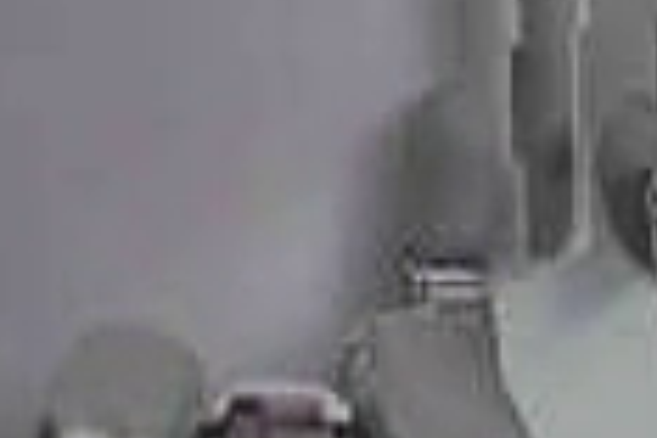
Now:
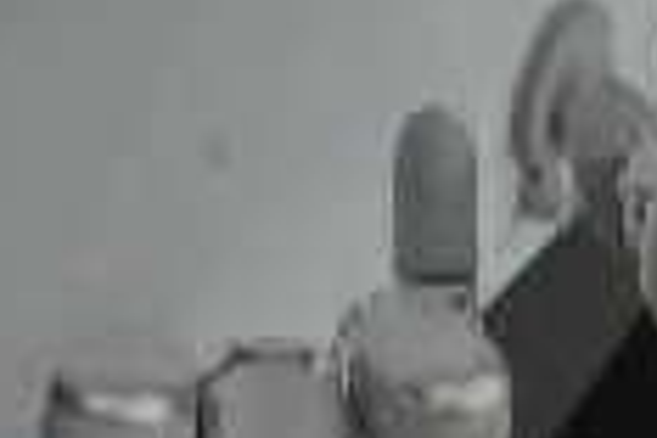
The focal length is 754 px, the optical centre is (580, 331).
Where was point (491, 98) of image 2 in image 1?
out of view
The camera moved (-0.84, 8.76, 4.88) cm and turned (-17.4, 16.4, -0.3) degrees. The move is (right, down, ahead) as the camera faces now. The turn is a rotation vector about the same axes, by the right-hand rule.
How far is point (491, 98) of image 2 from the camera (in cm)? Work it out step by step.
In image 1: out of view, so can't triangulate
Depth ≈ 26.2 cm
